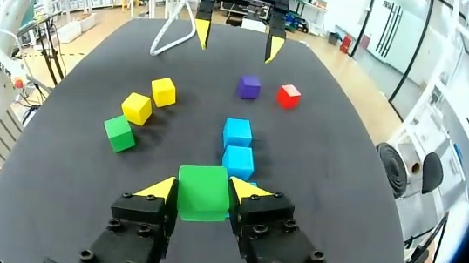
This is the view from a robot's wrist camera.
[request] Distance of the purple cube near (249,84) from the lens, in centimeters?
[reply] approximately 30.1 centimeters
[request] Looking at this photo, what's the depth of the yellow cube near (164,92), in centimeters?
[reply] approximately 26.4 centimeters
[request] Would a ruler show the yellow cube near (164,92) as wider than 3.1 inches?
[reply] no
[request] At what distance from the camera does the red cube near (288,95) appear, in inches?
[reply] approximately 11.8 inches
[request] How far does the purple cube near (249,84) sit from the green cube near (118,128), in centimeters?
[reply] approximately 21.3 centimeters
